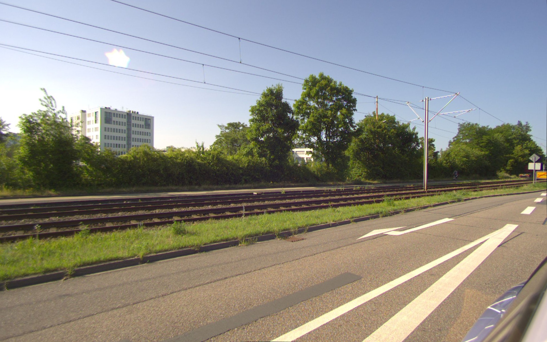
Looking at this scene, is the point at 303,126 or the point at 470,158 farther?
the point at 470,158

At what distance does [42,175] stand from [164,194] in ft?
23.7

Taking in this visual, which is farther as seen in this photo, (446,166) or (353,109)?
(446,166)

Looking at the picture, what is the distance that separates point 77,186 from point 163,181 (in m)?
5.35

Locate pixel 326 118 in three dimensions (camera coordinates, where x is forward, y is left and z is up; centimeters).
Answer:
(2885, -581, 487)

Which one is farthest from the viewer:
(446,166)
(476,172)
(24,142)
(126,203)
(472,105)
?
(476,172)

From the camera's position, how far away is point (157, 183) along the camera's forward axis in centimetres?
2055

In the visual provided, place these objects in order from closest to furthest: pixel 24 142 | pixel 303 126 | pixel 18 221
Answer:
pixel 18 221 → pixel 24 142 → pixel 303 126

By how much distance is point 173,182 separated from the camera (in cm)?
2126

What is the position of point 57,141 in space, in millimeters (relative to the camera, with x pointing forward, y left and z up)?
(16821, 12647, 1479)

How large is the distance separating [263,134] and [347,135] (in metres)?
10.6

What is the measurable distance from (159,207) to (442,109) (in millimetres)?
21675

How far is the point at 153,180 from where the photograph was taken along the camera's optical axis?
2033 cm

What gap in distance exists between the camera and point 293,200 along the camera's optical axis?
584 inches

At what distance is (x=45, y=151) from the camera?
16.7m

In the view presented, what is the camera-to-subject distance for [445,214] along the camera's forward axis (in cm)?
994

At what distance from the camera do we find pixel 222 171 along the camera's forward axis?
23515mm

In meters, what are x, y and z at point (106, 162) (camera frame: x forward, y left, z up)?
(19.27, 11.13, 0.36)

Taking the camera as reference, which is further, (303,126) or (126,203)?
(303,126)

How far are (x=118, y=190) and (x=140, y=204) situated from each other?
6.93 metres

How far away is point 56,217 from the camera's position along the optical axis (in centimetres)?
941

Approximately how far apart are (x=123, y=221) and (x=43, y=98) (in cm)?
1276

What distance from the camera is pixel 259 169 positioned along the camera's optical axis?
2567 cm
